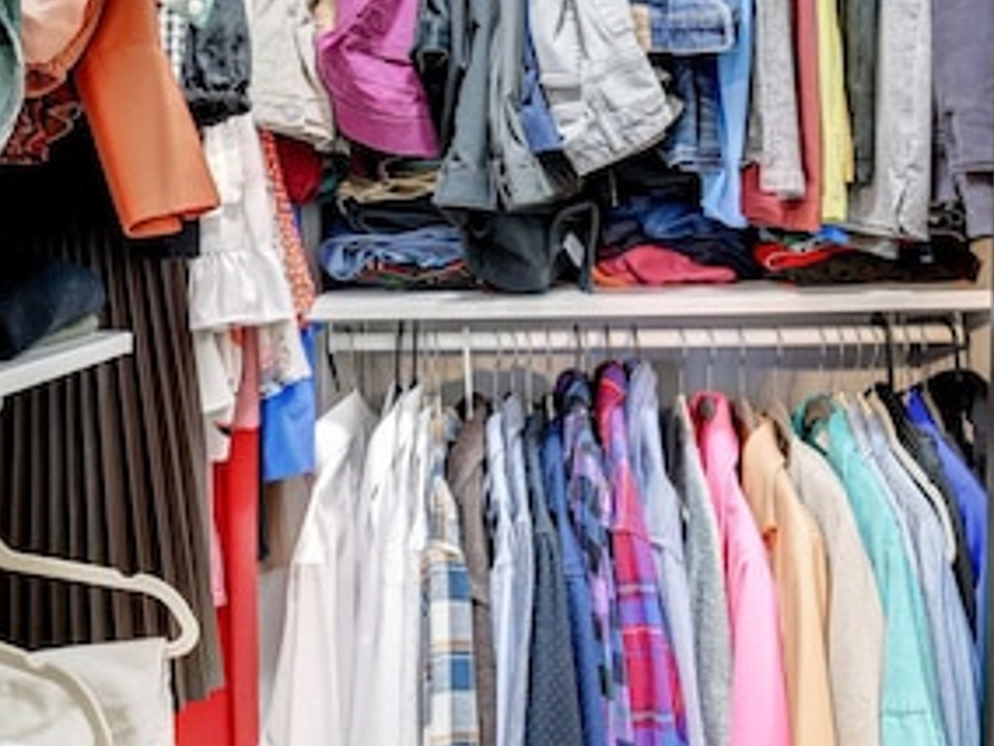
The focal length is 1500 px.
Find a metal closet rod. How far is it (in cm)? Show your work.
Position in the image: (649, 337)
Edges: (327, 337), (964, 330)
Size in the image = √((964 - 327)² + (337 - 330)²) = 637 px
Real size ≈ 105.0 cm
Distance from the camera = focal length · real size / size in the image = 1500 · 105.0 / 637 = 247.3 cm
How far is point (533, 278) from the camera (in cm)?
239.4
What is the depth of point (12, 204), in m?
1.87
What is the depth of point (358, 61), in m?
2.29
